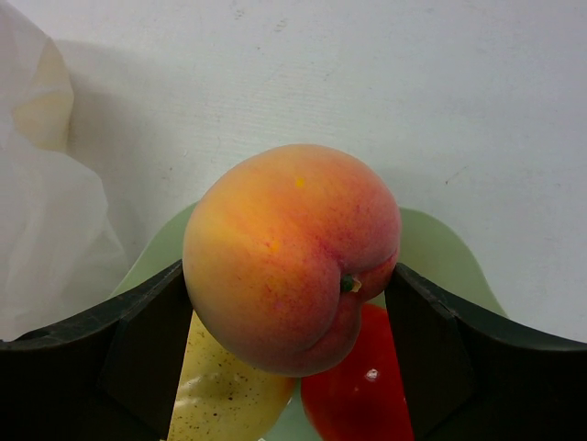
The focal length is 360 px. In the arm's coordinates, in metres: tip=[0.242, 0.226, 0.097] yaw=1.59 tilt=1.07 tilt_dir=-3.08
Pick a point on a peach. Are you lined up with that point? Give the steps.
Peach: at (292, 257)
Where the gripper would land if lowered straight down: (290, 269)
Gap right in the image: about 0.005 m
Gap up in the image: about -0.001 m
Image right, in the arm's axes = (cos(yaw), sin(yaw)) = (cos(1.59), sin(1.59)) = (-0.019, 1.000)
Image up, in the arm's axes = (-sin(yaw), cos(yaw)) = (-1.000, -0.019)
Move = gap right * image right + gap up * image up = 0.005 * (-0.019, 1.000) + (-0.001) * (-1.000, -0.019) = (0.001, 0.005) m
Goal = tip + move = (0.242, 0.226) + (0.001, 0.005) = (0.243, 0.231) m
Distance to move = sqrt(0.001^2 + 0.005^2) = 0.005 m
Lined up (within 0.02 m)? 0.005 < 0.02, so yes
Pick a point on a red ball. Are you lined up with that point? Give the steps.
Red ball: at (353, 404)
Where the gripper would land if lowered straight down: (290, 269)
Gap right in the image: about 0.025 m
Gap up in the image: about -0.057 m
Image right, in the arm's axes = (cos(yaw), sin(yaw)) = (cos(1.59), sin(1.59)) = (-0.019, 1.000)
Image up, in the arm's axes = (-sin(yaw), cos(yaw)) = (-1.000, -0.019)
Move = gap right * image right + gap up * image up = 0.025 * (-0.019, 1.000) + (-0.057) * (-1.000, -0.019) = (0.057, 0.026) m
Goal = tip + move = (0.242, 0.226) + (0.057, 0.026) = (0.299, 0.252) m
Distance to move = sqrt(0.057^2 + 0.026^2) = 0.063 m
Lined up (within 0.02 m)? 0.063 >= 0.02, so no
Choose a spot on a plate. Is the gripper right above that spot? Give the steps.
Plate: at (438, 262)
Where the gripper would land if lowered straight down: (290, 269)
Gap right in the image: about 0.072 m
Gap up in the image: about 0.006 m
Image right, in the arm's axes = (cos(yaw), sin(yaw)) = (cos(1.59), sin(1.59)) = (-0.019, 1.000)
Image up, in the arm's axes = (-sin(yaw), cos(yaw)) = (-1.000, -0.019)
Move = gap right * image right + gap up * image up = 0.072 * (-0.019, 1.000) + 0.006 * (-1.000, -0.019) = (-0.007, 0.072) m
Goal = tip + move = (0.242, 0.226) + (-0.007, 0.072) = (0.235, 0.298) m
Distance to move = sqrt((-0.007)^2 + 0.072^2) = 0.072 m
Lined up (within 0.02 m)? 0.072 >= 0.02, so no
